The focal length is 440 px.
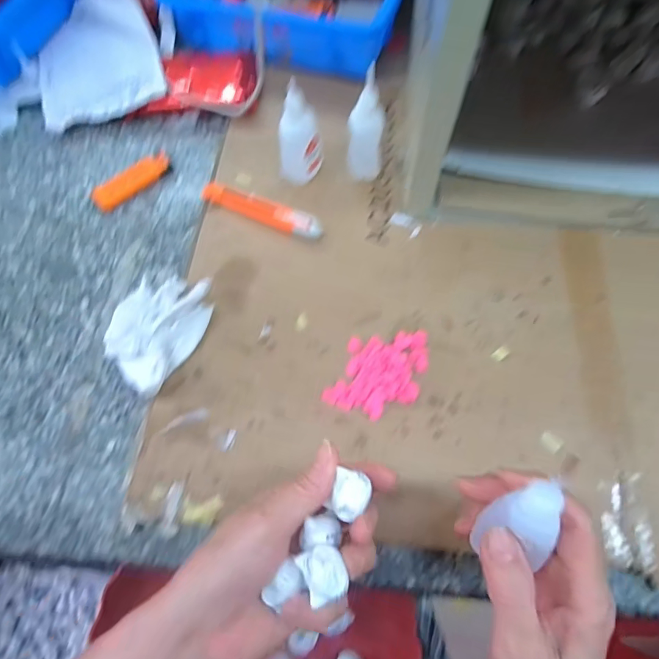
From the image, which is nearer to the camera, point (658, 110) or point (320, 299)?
point (320, 299)

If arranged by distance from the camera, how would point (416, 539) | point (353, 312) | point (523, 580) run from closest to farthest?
point (523, 580), point (416, 539), point (353, 312)

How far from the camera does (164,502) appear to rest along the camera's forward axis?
31.1 cm

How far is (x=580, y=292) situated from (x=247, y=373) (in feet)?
0.930

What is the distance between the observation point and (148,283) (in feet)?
1.275

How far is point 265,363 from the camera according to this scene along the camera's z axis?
0.351 m

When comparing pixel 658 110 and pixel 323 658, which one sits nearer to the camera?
pixel 323 658

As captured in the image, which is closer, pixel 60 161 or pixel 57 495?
pixel 57 495

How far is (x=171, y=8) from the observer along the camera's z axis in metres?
0.489

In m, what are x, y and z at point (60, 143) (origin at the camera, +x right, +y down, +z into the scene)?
(-0.279, -0.193, 0.461)

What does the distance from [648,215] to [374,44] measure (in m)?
0.308

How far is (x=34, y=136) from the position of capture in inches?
18.46

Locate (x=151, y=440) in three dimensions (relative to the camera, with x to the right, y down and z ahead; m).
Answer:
(-0.130, 0.081, 0.323)

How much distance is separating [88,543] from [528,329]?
36.6 centimetres

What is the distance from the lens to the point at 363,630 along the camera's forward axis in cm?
37.5

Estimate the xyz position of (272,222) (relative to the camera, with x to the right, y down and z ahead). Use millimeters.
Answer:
(-51, -96, 399)

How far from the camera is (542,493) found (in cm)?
20.6

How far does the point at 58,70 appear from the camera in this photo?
490 mm

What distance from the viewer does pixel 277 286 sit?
379 millimetres

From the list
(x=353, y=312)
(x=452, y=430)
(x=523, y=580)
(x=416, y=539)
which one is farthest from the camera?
(x=353, y=312)

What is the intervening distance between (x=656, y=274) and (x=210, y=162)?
42.3 cm

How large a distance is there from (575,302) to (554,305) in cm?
1.8

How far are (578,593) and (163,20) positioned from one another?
0.633 m
